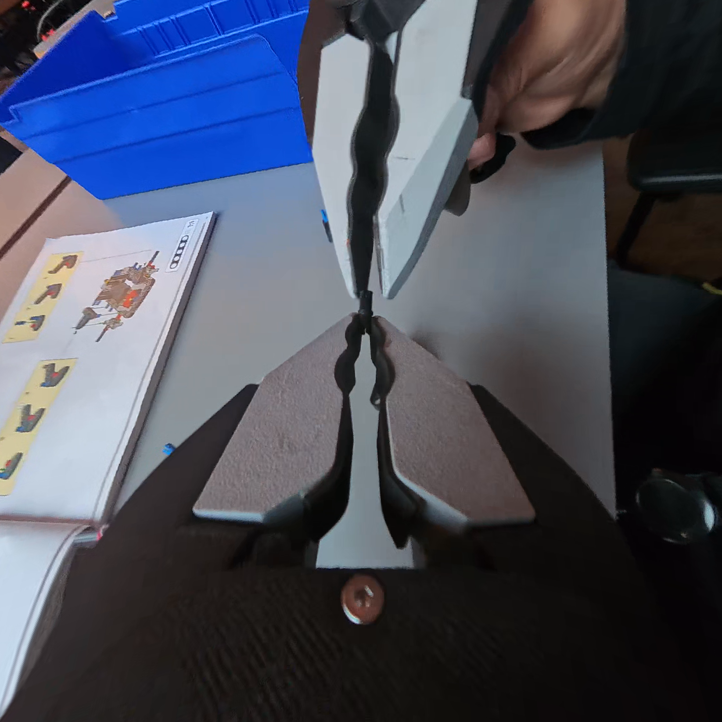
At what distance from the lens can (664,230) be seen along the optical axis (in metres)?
0.941

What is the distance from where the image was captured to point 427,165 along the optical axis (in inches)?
4.38

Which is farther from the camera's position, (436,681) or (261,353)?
(261,353)

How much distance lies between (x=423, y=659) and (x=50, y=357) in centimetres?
35.4

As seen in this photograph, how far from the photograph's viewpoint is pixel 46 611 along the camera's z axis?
18.1 cm

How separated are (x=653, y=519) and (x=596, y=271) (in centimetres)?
13.2

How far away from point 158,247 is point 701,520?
1.330ft

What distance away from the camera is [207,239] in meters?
0.314

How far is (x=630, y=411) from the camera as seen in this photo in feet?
0.776

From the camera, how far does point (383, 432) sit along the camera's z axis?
0.274 feet

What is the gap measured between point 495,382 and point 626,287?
0.211 metres

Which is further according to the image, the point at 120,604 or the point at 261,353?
the point at 261,353

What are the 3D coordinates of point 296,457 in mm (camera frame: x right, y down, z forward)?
(-13, 20, 76)

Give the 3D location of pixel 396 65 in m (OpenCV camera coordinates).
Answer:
(0.012, -0.101, 0.118)

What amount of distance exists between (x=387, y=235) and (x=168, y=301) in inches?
9.05

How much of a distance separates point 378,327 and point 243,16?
473 mm

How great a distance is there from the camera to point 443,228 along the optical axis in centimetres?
24.9

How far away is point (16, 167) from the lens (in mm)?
515

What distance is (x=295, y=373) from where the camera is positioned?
0.327ft

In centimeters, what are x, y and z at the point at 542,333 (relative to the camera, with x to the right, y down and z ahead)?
(10.2, -1.6, 19.5)
